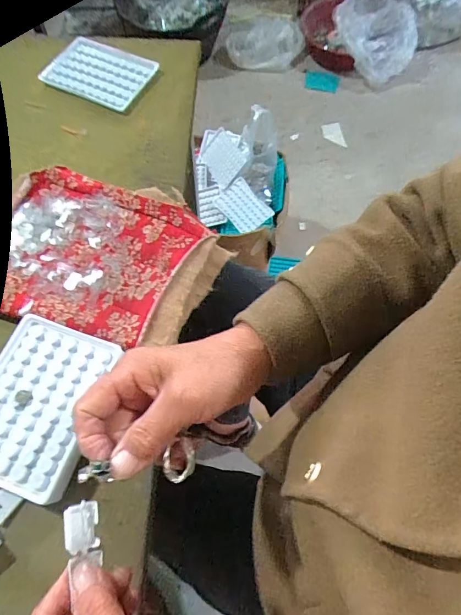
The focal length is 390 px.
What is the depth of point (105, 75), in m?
0.495
